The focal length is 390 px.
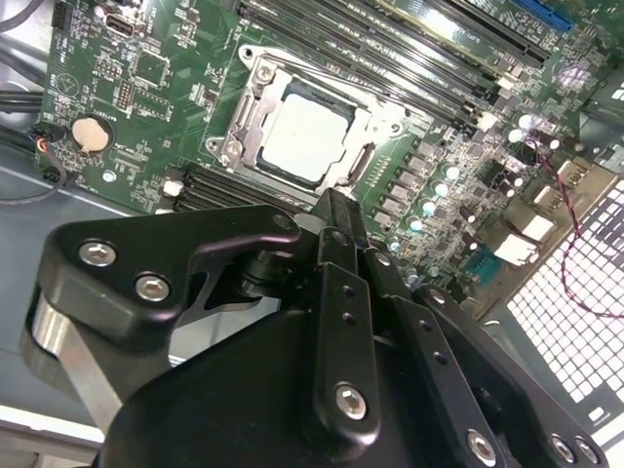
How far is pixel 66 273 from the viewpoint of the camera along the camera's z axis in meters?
0.065

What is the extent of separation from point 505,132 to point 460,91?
4.2cm

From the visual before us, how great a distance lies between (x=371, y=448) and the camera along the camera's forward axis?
64 millimetres

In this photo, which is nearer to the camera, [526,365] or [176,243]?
[176,243]

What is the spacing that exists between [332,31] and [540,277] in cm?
19.2

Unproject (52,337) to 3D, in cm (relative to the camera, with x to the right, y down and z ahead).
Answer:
(-4.9, 2.0, 7.2)

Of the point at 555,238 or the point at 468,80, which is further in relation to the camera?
the point at 555,238

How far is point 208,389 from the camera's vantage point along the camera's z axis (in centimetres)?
6.2

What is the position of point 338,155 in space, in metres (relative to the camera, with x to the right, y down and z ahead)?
(0.017, -0.046, 0.234)

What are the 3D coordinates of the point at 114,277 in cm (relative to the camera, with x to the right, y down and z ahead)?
(-3.5, 0.8, 6.8)

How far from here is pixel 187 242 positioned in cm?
8.5

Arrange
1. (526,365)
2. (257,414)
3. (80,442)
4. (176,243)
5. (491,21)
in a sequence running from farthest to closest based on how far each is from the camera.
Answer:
(526,365), (491,21), (80,442), (176,243), (257,414)

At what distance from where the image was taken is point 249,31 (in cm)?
20.6

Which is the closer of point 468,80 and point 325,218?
point 325,218

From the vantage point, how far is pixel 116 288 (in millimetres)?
66

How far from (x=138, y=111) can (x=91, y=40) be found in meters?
0.042

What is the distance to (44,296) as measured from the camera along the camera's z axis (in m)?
0.070

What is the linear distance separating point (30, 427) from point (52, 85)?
18.0 centimetres

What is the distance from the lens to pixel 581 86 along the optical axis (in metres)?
0.225

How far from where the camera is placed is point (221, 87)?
0.219m

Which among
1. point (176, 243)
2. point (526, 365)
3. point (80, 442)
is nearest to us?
point (176, 243)

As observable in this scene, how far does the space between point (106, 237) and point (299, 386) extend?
0.047 meters

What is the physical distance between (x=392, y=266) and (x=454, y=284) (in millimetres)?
183
